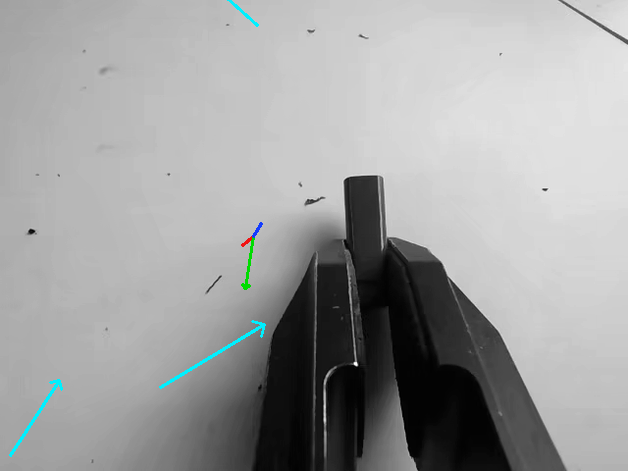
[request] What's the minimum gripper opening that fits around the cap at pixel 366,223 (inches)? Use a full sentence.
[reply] Side to side, the width of the cap at pixel 366,223 is about 0.4 in.
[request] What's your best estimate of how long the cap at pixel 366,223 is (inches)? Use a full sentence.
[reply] In real life, the cap at pixel 366,223 is about 1.3 in long.
